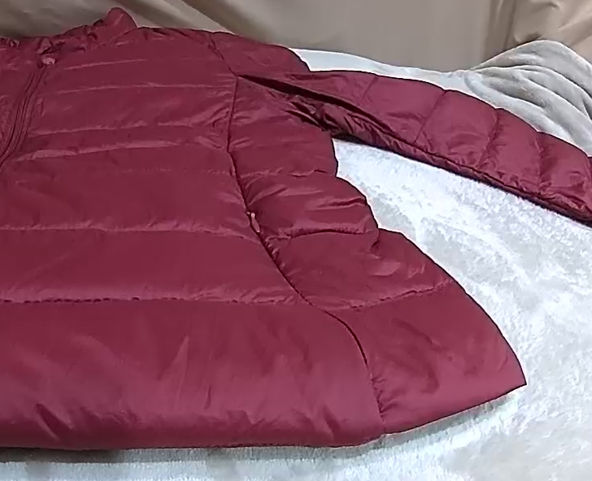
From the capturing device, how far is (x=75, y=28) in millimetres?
499

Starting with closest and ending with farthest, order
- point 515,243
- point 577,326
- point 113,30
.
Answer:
point 577,326, point 515,243, point 113,30

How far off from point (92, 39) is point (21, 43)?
0.098 metres

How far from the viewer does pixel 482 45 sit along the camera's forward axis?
2.203ft

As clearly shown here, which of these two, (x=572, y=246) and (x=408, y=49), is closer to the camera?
(x=572, y=246)

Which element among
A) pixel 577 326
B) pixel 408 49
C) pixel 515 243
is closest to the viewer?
pixel 577 326

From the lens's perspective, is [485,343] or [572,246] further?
[572,246]

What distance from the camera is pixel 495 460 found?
17.4 cm

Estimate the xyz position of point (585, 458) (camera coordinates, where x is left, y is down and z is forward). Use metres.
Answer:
(-0.133, 0.083, 0.181)

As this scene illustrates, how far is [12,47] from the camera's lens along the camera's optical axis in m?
0.478

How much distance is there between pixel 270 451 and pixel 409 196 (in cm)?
26.1

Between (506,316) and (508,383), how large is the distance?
3.53 inches

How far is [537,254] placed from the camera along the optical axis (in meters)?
0.337

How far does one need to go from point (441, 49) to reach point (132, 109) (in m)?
0.495

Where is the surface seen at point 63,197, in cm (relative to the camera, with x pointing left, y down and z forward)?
(10.0, -2.3, 20.5)

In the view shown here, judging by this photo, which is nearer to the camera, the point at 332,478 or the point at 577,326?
the point at 332,478

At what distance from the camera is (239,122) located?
34.4cm

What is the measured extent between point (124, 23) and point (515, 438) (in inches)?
20.54

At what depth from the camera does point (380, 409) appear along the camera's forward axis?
0.154 metres

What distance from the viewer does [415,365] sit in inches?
6.58

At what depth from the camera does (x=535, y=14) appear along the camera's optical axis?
1.926ft

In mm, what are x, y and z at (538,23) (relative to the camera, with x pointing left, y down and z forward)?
(-338, -312, 588)

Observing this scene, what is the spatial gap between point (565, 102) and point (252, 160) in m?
0.467
